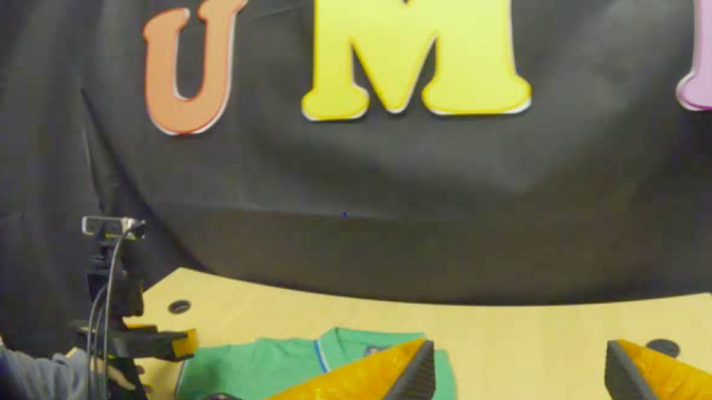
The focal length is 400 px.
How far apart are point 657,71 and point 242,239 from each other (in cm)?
78.2

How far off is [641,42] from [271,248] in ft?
2.391

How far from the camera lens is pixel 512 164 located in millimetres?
508

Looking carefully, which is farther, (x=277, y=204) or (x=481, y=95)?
(x=277, y=204)

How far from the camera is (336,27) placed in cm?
56.4

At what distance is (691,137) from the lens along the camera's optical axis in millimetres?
383

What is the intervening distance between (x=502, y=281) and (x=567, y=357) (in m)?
0.183

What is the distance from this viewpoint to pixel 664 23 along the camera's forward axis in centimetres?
35.3

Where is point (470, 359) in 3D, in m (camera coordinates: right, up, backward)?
(0.140, -0.256, -0.495)

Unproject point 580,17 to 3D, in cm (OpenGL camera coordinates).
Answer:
(28.0, 28.4, -41.0)

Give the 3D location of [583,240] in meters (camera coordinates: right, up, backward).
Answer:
(0.330, -0.075, -0.507)

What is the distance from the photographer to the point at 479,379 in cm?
45.2

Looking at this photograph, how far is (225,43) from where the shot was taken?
659 millimetres

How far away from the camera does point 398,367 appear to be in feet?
0.430

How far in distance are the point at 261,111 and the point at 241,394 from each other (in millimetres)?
501

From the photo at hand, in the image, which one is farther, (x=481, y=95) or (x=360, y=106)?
(x=360, y=106)

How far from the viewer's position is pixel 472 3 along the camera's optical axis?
0.470m

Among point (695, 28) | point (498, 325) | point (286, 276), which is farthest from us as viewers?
point (286, 276)

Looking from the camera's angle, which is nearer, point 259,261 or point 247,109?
point 247,109

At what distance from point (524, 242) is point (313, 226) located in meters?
0.352

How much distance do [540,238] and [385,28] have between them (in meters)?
0.427

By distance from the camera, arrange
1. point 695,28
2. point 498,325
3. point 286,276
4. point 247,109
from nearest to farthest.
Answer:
1. point 695,28
2. point 498,325
3. point 247,109
4. point 286,276

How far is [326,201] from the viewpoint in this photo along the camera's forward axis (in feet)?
2.139
